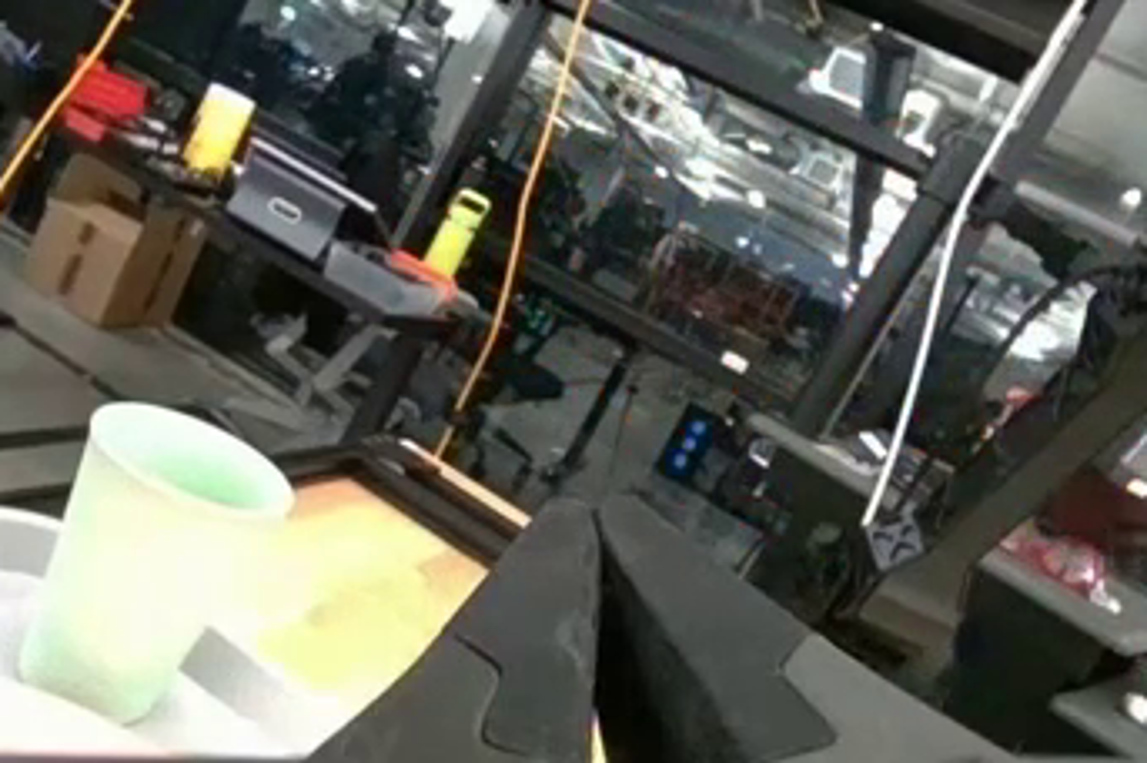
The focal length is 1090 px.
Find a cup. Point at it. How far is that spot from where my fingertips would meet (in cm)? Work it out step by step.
Where the fingertips would meet: at (582, 554), depth: about 11.0 cm
Cup: at (155, 450), depth: about 42.1 cm
Forward = object depth - fingertip depth = 42.1 - 11.0 = 31.1 cm
Right of the fingertips: about -13.7 cm
Down from the fingertips: about 1.4 cm
Total distance = sqrt(forward^2 + right^2 + down^2) = sqrt(31.1^2 + (-13.7)^2 + 1.4^2) = 34.0 cm
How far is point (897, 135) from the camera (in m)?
3.145
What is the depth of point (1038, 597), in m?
1.063
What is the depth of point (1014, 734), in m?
1.071
